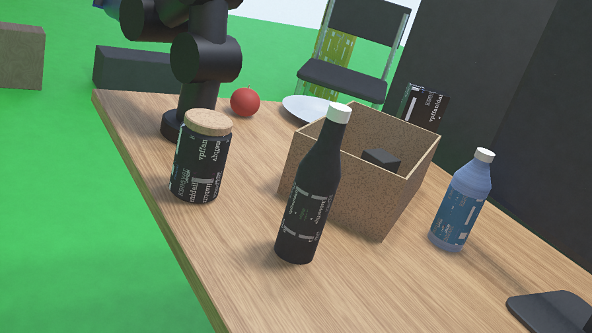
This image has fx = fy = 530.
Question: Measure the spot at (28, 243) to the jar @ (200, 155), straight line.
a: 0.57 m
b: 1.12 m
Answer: b

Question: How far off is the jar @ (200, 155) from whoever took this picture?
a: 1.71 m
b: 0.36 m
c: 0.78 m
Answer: c

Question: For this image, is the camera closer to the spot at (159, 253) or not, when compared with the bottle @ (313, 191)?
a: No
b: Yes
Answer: a

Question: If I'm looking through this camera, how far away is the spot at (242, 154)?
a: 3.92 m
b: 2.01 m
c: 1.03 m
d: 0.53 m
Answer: c

